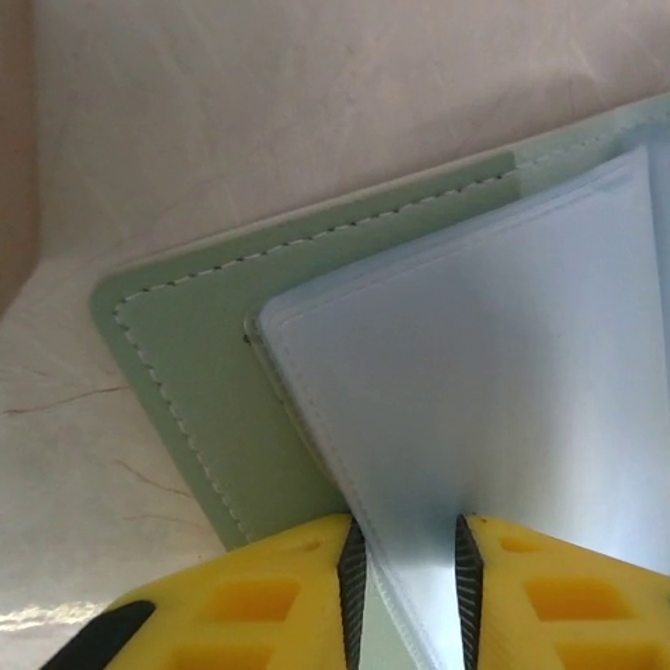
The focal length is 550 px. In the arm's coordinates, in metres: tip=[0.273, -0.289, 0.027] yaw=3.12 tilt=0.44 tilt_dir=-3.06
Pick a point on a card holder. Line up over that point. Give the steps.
Card holder: at (180, 378)
Going straight down, the gripper lands at: (408, 538)
Offset right in the picture ≈ -0.031 m
Offset up in the picture ≈ 0.034 m
Picture right, in the arm's axes = (cos(yaw), sin(yaw)) = (cos(3.12), sin(3.12)) = (-1.000, 0.022)
Picture up, in the arm's axes = (-sin(yaw), cos(yaw)) = (-0.022, -1.000)
Move = offset right × picture right + offset up × picture up = -0.031 × (-1.000, 0.022) + 0.034 × (-0.022, -1.000) = (0.030, -0.035) m
Goal = tip + move = (0.273, -0.289) + (0.030, -0.035) = (0.303, -0.324) m
Length of the move = √(0.030² + (-0.035)²) = 0.046 m
Lined up before moving (within 0.02 m)? 0.046 ≥ 0.02, so no
